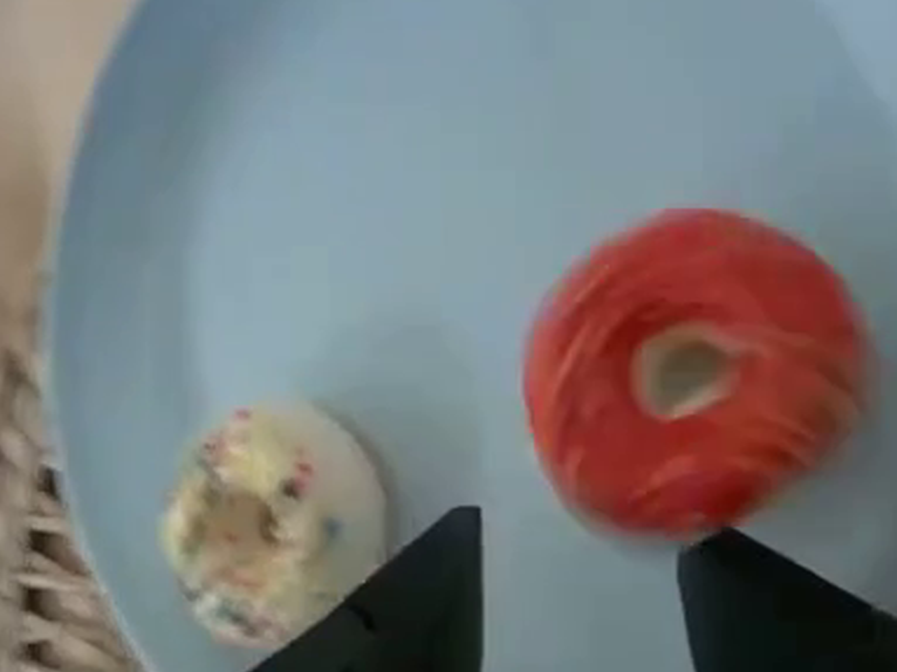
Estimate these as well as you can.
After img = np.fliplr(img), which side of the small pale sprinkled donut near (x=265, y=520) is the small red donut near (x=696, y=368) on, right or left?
left

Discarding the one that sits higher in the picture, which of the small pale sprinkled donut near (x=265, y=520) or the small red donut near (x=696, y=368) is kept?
the small pale sprinkled donut

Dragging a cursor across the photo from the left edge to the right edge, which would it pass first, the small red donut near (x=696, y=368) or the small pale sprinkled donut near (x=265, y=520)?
the small pale sprinkled donut

